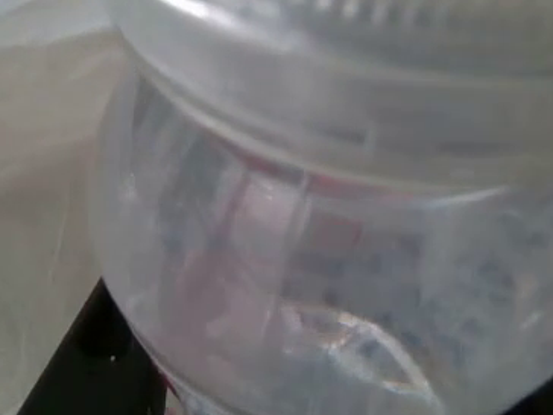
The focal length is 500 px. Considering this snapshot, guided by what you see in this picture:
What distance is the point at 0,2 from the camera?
16.6cm

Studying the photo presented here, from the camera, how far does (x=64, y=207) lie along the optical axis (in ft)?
0.833

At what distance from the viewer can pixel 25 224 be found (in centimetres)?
24.8

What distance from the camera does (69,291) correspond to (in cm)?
23.0

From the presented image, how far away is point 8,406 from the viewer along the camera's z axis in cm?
19.8

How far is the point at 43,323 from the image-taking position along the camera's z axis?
221mm

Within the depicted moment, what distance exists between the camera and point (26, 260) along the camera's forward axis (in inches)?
9.35
